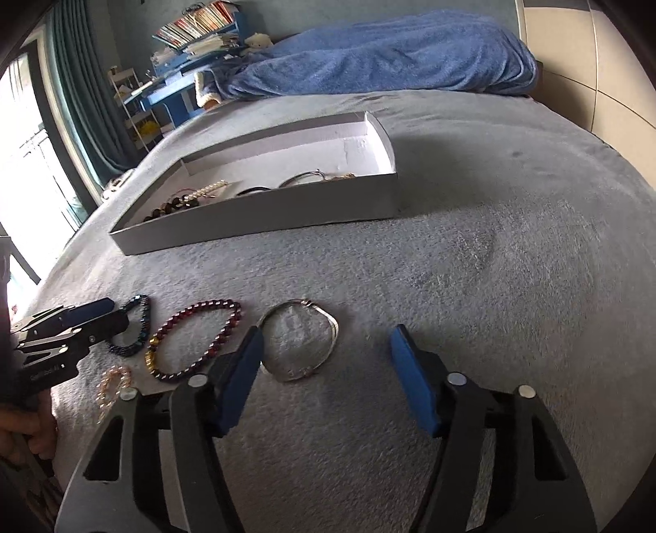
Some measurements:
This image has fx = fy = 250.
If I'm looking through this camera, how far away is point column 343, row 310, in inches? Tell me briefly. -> The camera sees point column 343, row 310 at a depth of 5.3 in.
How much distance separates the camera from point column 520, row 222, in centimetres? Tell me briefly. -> Looking through the camera, point column 520, row 222 is about 15.5 cm away.
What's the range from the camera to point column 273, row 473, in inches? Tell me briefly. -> Point column 273, row 473 lies at roughly 3.2 in from the camera.
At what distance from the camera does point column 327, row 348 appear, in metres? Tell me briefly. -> Point column 327, row 348 appears at a camera distance of 0.121 m.
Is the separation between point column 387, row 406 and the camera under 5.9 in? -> Yes.
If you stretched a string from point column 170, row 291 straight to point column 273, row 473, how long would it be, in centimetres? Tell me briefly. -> The straight-line distance between point column 170, row 291 and point column 273, row 473 is 15.2 cm.
